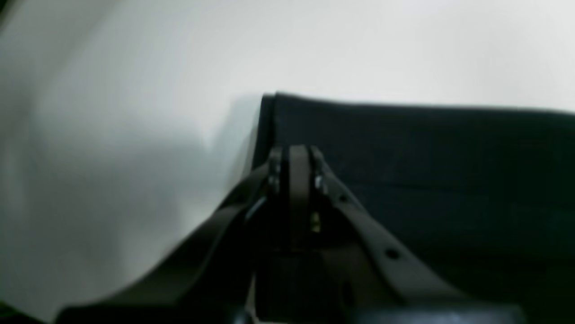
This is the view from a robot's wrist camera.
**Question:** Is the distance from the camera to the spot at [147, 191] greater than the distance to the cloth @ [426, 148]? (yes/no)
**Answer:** yes

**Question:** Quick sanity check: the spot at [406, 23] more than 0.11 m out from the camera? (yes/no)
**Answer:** yes

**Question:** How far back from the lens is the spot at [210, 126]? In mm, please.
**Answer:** Estimated at 204 mm.

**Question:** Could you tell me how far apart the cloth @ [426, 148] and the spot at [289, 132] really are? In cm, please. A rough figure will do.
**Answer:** About 10 cm.

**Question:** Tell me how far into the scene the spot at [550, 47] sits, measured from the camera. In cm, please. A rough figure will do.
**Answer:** Roughly 18 cm.

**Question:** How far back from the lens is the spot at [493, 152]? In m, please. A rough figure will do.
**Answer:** I'd say 0.17 m.

